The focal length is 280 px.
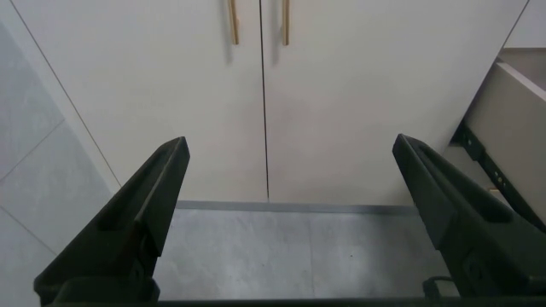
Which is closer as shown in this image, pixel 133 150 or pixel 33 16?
pixel 33 16

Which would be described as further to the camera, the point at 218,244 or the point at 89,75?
the point at 218,244

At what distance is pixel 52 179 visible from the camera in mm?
575

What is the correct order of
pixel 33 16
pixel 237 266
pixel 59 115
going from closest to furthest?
pixel 33 16 < pixel 59 115 < pixel 237 266

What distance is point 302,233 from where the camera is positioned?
2.835 ft

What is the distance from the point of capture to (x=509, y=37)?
1.525ft

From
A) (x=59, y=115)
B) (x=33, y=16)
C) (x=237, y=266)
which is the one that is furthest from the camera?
(x=237, y=266)

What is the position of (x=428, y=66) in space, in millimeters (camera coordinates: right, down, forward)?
(287, -163, 505)

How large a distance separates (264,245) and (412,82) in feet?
1.935

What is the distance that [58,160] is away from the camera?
58.8cm

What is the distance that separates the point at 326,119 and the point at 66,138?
572mm

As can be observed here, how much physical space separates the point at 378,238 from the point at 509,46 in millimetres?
582

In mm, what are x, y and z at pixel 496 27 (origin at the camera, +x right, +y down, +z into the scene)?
(372, -212, 454)

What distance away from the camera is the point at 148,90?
55.1 cm

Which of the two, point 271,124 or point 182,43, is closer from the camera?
point 182,43

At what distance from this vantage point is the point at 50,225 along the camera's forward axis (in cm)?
57.1

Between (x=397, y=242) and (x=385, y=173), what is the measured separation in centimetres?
26.7

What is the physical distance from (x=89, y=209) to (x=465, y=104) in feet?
2.915

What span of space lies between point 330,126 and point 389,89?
13.8 cm

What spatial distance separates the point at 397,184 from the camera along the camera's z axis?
73.9 centimetres

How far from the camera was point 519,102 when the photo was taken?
46.1 cm

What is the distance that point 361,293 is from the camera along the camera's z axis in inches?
28.68

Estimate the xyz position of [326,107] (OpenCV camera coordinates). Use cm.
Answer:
(11.2, -10.1, 57.4)
